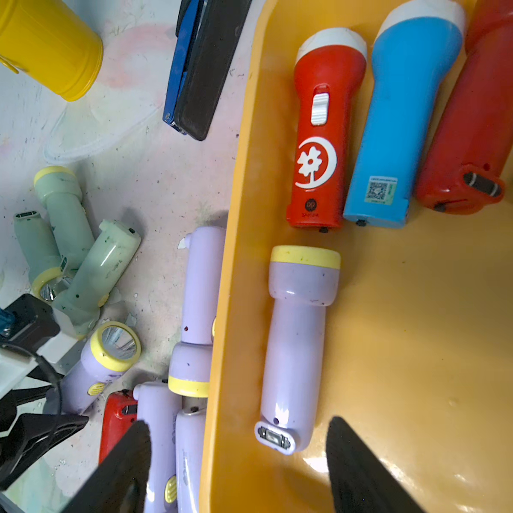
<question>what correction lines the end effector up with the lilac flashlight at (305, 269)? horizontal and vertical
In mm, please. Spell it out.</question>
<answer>right: forty-four millimetres and up: seven millimetres</answer>
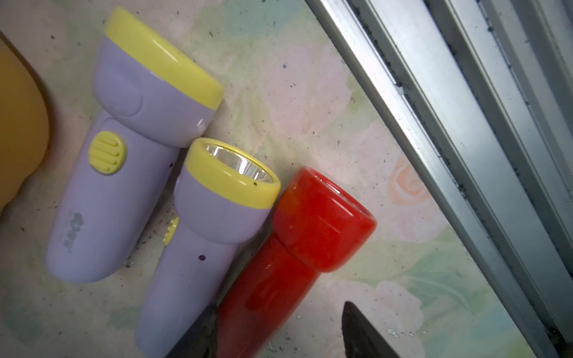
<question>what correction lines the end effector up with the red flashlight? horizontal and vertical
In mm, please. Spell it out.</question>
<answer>right: eighteen millimetres and up: thirty-seven millimetres</answer>
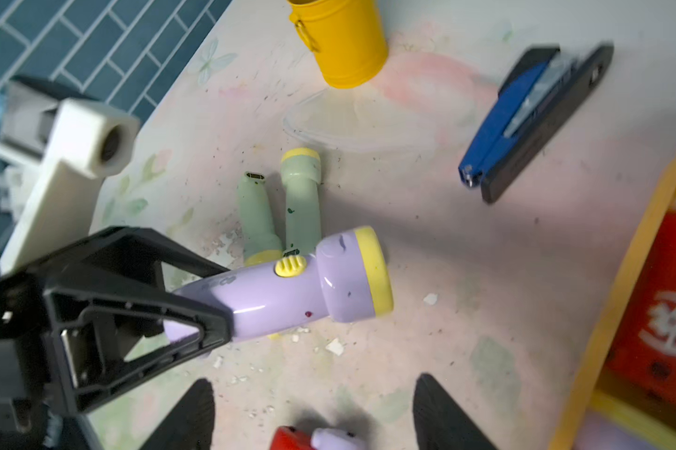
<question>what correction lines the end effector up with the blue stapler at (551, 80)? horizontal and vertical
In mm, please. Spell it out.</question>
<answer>right: two hundred ten millimetres and up: fifty-nine millimetres</answer>
